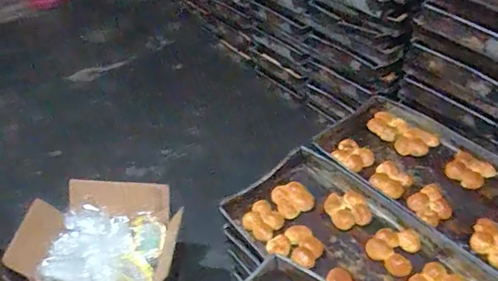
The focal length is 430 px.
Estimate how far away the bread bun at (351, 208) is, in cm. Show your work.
Endpoints: (324, 210), (370, 210)
True size ≈ 13.5 cm
Apparent size = 370 - 324 = 46 px
Distance from the camera = focal length × true size / apparent size = 430 × 13.5 / 46 = 126.2 cm
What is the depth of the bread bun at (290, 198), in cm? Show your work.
Endpoints: (277, 211), (311, 193)
True size ≈ 11.5 cm
Apparent size = √((311 - 277)² + (211 - 193)²) = 38 px
Distance from the camera = focal length × true size / apparent size = 430 × 11.5 / 38 = 130.1 cm
